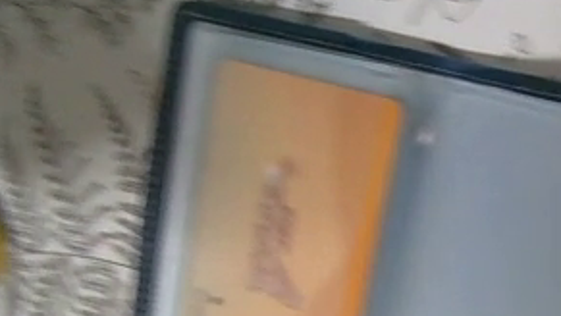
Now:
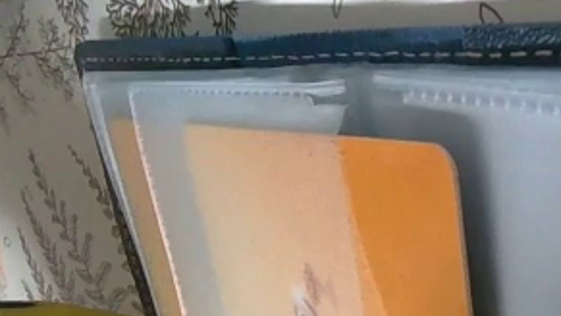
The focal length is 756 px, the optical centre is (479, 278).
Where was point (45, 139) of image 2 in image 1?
[61, 75]
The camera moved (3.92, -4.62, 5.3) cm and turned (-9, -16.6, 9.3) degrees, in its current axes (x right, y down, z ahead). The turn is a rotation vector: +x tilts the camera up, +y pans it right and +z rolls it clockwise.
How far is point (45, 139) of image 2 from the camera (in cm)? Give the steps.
Match in image 1: (61, 75)
Lens distortion: too large to triangulate
Estimated depth ~ 18.4 cm
